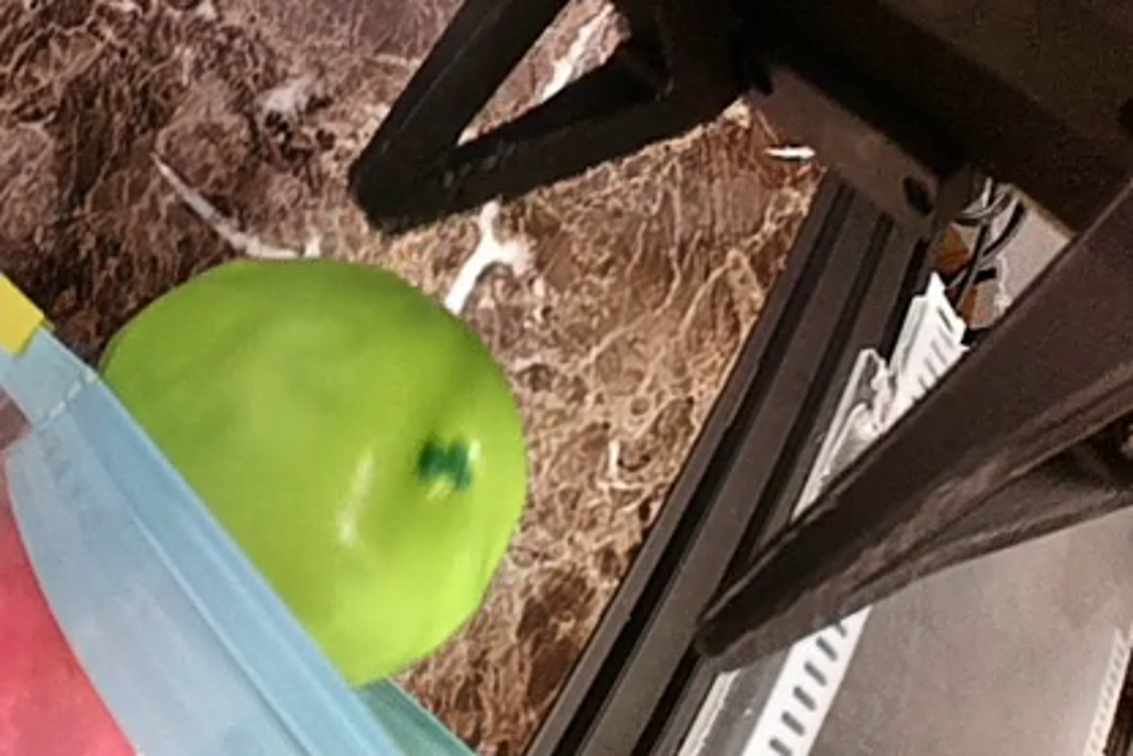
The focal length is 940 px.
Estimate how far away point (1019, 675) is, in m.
0.448
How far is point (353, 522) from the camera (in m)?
0.130
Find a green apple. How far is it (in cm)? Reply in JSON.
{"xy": [334, 416], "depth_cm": 13.2}
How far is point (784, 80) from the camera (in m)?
0.161
